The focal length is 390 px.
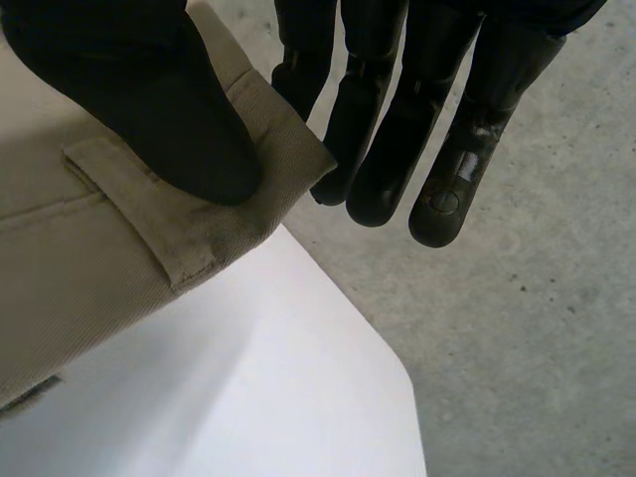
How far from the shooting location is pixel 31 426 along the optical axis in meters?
0.16

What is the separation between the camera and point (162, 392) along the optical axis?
0.22 m

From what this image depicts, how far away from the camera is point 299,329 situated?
41.4 centimetres

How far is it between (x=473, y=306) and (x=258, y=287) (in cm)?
34.6

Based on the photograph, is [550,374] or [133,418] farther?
[550,374]

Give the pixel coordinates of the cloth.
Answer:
(80, 269)

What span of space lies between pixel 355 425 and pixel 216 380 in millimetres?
183

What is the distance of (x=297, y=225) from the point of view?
1.920 feet

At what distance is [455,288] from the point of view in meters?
0.57

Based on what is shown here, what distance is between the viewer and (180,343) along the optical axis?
254mm

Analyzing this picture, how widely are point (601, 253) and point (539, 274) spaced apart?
0.08 metres

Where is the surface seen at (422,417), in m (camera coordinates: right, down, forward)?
(0.177, 0.298, 0.635)

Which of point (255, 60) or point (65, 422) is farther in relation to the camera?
point (255, 60)

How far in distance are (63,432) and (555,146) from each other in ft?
1.90

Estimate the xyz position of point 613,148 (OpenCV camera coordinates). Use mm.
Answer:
(384, -111, 498)

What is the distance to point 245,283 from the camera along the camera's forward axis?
0.38 metres

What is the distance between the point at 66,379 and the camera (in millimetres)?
184
